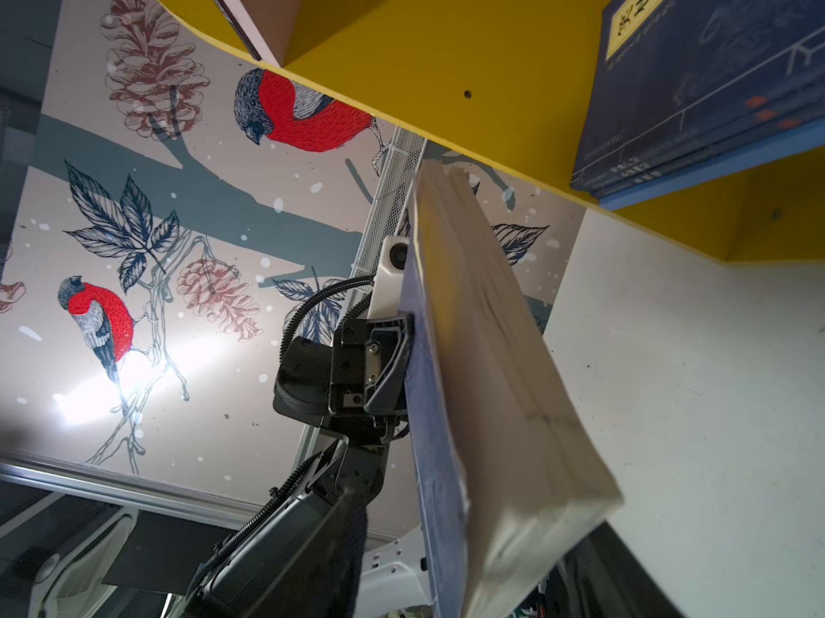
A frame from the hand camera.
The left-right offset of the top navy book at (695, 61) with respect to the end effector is 4.4in right.
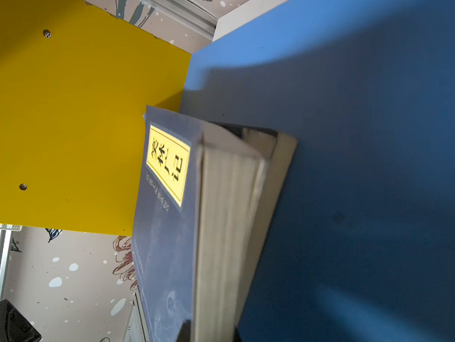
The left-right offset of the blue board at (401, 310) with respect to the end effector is 2.2in right.
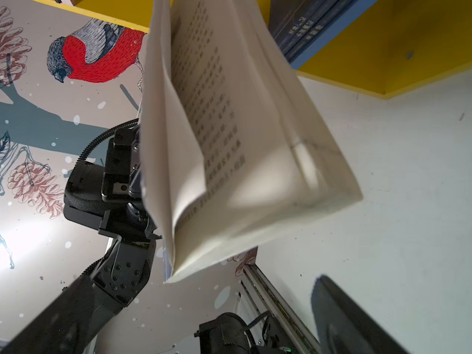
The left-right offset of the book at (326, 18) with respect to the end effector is 4.3in right.
